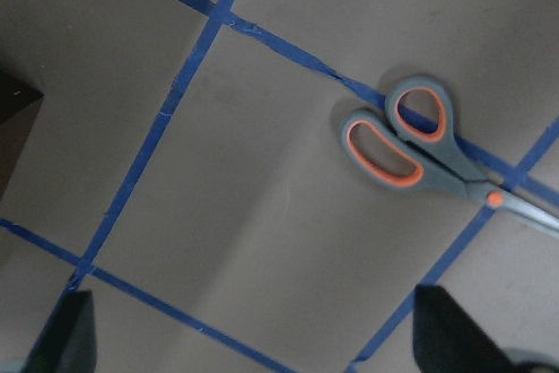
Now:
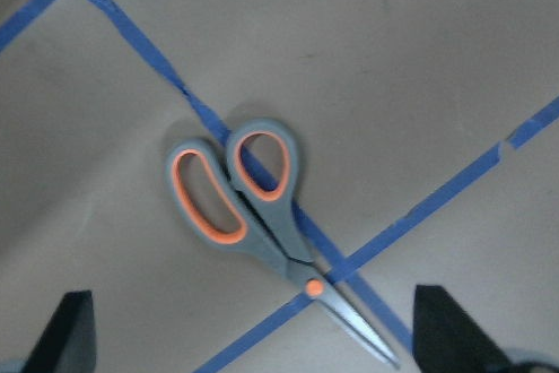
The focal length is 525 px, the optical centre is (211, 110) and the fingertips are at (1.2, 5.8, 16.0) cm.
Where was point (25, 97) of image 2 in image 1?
[213, 121]
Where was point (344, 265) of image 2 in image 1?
[515, 172]
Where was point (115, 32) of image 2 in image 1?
[267, 49]
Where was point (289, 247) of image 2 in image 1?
[463, 172]
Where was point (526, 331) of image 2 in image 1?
out of view
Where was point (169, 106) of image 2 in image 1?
[328, 92]
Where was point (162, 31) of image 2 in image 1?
[303, 36]
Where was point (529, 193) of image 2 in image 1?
out of view
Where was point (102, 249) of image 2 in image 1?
[307, 218]
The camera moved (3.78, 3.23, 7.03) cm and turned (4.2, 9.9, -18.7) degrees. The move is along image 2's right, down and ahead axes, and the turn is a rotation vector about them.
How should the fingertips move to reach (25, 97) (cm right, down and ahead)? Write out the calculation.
Same point in image 1: (213, 121)
Lens distortion: small
Without the rotation = (213, 121) rotated by (-4.2, -9.9, 18.7) degrees = (113, 145)
Disparity in x = 113 - 25 = 88 px
Pixels from centre = 113 - 211 = -98 px
Depth = (focal length · move right - pixels from centre · move ahead) / disparity = (525 · 3.78 - (-98) · 7.03) / 88 = (1984.5 - (-688.94)) / 88 = 2673.44 / 88 = 30.4 cm
Right of the camera = (x - centre x) · depth / focal length = (25 - 211) · 30.4 / 525 = -10.8 cm
Down from the camera = (y - centre y) · depth / focal length = (97 - 110) · 30.4 / 525 = -0.8 cm
From the fingertips = (right, down, depth) - fingertips = (-10.8, -0.8, 30.4) - (1.2, 5.8, 16.0) = (-12.0, -6.6, 14.4) cm
Between the fingers? no
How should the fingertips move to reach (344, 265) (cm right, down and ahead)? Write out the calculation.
Same point in image 1: (515, 172)
Lens distortion: small
Without the rotation = (515, 172) rotated by (-4.2, -9.9, 18.7) degrees = (371, 280)
Disparity in x = 371 - 344 = 27 px
Pixels from centre = 371 - 211 = 160 px
Depth = (focal length · move right - pixels from centre · move ahead) / disparity = (525 · 3.78 - 160 · 7.03) / 27 = (1984.5 - 1124.8) / 27 = 859.7 / 27 = 31.8 cm
Right of the camera = (x - centre x) · depth / focal length = (344 - 211) · 31.8 / 525 = 8.1 cm
Down from the camera = (y - centre y) · depth / focal length = (265 - 110) · 31.8 / 525 = 9.4 cm
From the fingertips = (right, down, depth) - fingertips = (8.1, 9.4, 31.8) - (1.2, 5.8, 16.0) = (6.9, 3.6, 15.8) cm
Between the fingers? no
